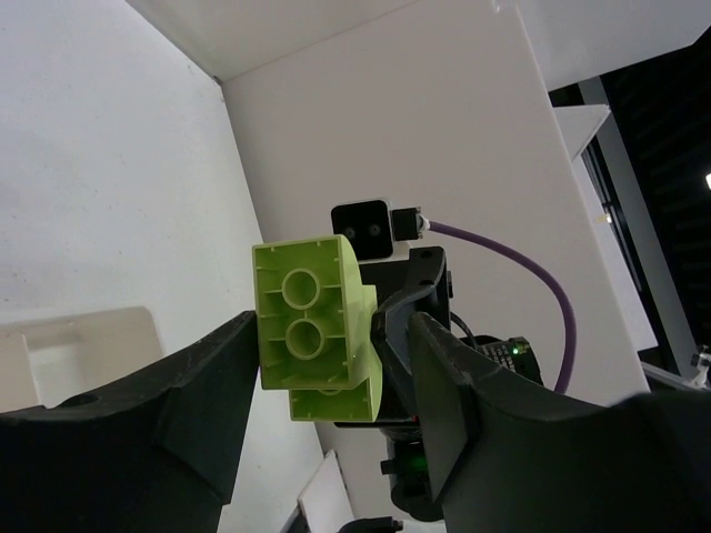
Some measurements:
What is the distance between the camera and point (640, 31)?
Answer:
0.978m.
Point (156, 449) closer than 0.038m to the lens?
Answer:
No.
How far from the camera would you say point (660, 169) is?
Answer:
2.869m.
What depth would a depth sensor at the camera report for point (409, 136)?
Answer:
0.763m.
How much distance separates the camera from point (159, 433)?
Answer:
0.071m.
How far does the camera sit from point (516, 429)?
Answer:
0.056m.
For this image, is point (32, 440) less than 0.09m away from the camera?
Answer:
Yes.
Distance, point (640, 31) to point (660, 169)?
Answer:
2.343m.
